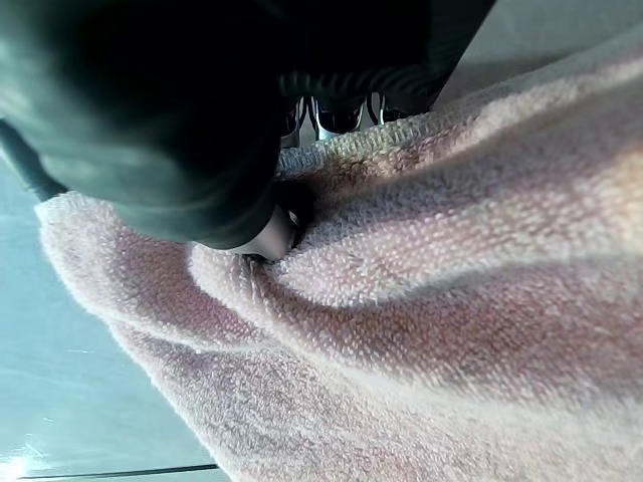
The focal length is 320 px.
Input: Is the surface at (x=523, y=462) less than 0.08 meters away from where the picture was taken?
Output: No
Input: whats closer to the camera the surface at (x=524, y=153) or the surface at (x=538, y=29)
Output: The surface at (x=524, y=153)
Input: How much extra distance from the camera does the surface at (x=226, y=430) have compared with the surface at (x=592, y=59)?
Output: ~0.036 meters
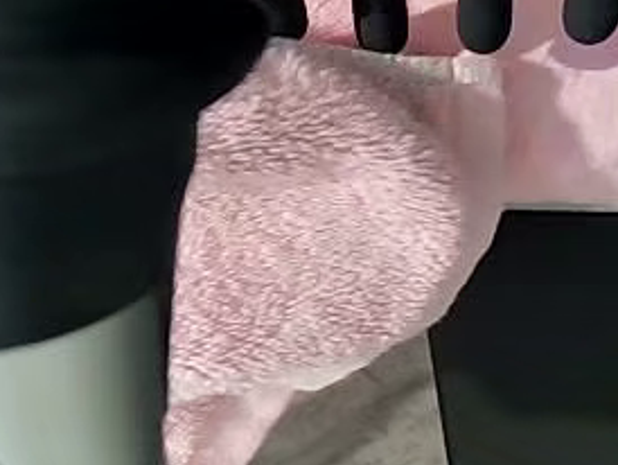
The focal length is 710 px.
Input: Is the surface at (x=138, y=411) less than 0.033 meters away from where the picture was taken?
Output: No
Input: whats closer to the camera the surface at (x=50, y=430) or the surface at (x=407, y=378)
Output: The surface at (x=50, y=430)
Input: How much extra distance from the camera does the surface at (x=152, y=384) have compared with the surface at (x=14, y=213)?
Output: ~0.021 meters
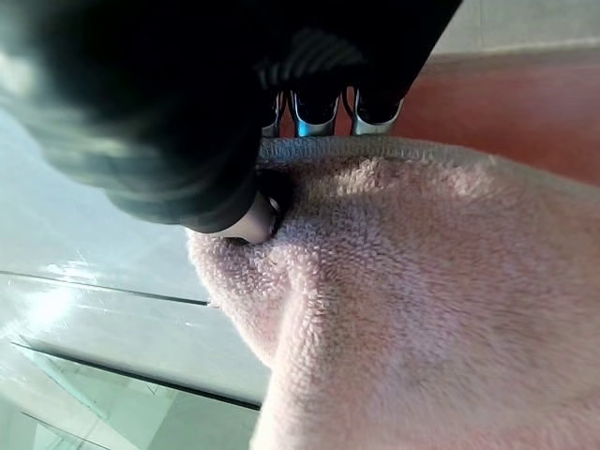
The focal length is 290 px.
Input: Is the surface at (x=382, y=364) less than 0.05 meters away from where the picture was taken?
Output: No
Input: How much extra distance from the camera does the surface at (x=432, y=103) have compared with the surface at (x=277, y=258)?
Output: ~0.036 meters
